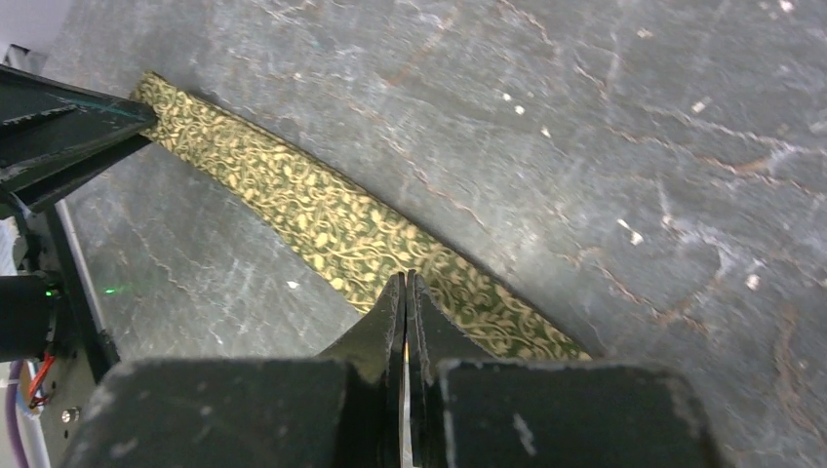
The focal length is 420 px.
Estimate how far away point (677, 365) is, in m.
0.125
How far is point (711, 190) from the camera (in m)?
0.124
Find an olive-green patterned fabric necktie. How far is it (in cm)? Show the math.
Position in the image: (354, 239)
Endpoints: (324, 277), (377, 200)
Size in the image = √((377 − 324)² + (277 − 200)²) = 93 px
Actual size ≈ 4.2 cm
Distance = focal length × actual size / size in the image = 420 × 4.2 / 93 = 19.0 cm
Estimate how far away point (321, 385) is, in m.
0.033
